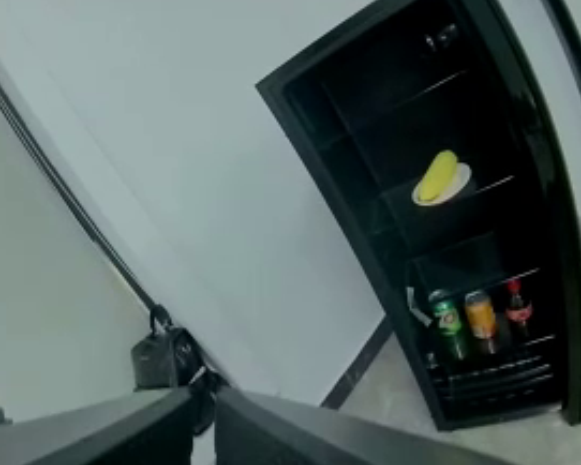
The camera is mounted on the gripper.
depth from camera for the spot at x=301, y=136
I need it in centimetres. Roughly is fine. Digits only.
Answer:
61
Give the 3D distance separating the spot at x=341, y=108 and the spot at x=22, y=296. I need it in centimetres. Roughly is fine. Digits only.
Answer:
107
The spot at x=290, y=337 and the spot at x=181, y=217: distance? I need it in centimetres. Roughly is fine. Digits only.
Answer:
53
